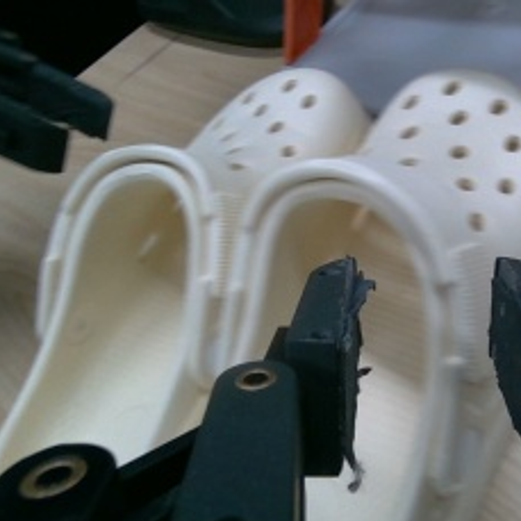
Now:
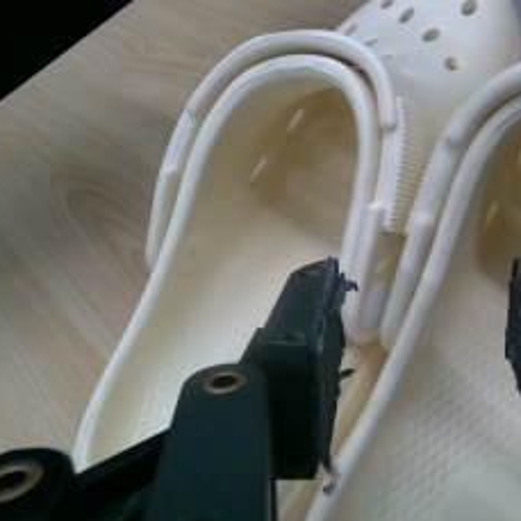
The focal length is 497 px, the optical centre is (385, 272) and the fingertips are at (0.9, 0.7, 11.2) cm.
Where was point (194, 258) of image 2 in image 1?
[83, 329]
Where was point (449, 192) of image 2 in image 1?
[252, 264]
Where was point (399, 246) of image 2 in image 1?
[223, 309]
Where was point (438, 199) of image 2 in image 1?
[245, 270]
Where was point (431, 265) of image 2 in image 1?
[246, 322]
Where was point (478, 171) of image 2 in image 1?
[271, 247]
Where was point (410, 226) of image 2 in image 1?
[228, 292]
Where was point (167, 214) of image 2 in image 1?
[53, 295]
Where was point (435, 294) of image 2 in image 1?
[253, 345]
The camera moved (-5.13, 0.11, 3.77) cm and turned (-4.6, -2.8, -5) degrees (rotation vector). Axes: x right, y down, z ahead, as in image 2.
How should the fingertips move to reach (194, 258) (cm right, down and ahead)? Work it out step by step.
In image 1: (83, 329)
Lens distortion: small
With the camera's turn undone = (83, 329) rotated by (4.6, 2.8, 5) degrees = (114, 263)
Parallax in x = 114 - 194 = -80 px
Pixels from centre = 114 - 385 = -271 px
Depth = (focal length * move right - pixels from centre * move ahead) / parallax = (497 * (-5.13) - (-271) * 3.77) / (-80) = (-2549.61 - (-1021.67)) / (-80) = -1527.94 / (-80) = 19.1 cm
Right of the camera = (x - centre x) * depth / focal length = (194 - 385) * 19.1 / 497 = -7.3 cm
Down from the camera = (y - centre y) * depth / focal length = (258 - 272) * 19.1 / 497 = -0.5 cm
Offset = (right, down, depth) - fingertips = (-7.3, -0.5, 19.1) - (0.9, 0.7, 11.2) = (-8.2, -1.2, 7.9) cm
If I closed now, would that point be between the fingertips? no
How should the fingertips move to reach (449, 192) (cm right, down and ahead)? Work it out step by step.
In image 1: (252, 264)
Lens distortion: small
With the camera's turn undone = (252, 264) rotated by (4.6, 2.8, 5) degrees = (280, 214)
Parallax in x = 280 - 449 = -169 px
Pixels from centre = 280 - 385 = -105 px
Depth = (focal length * move right - pixels from centre * move ahead) / parallax = (497 * (-5.13) - (-105) * 3.77) / (-169) = (-2549.61 - (-395.85)) / (-169) = -2153.76 / (-169) = 12.7 cm
Right of the camera = (x - centre x) * depth / focal length = (449 - 385) * 12.7 / 497 = 1.6 cm
Down from the camera = (y - centre y) * depth / focal length = (192 - 272) * 12.7 / 497 = -2.0 cm
Offset = (right, down, depth) - fingertips = (1.6, -2.0, 12.7) - (0.9, 0.7, 11.2) = (0.7, -2.7, 1.5) cm
If I closed now, would that point be between the fingertips? no
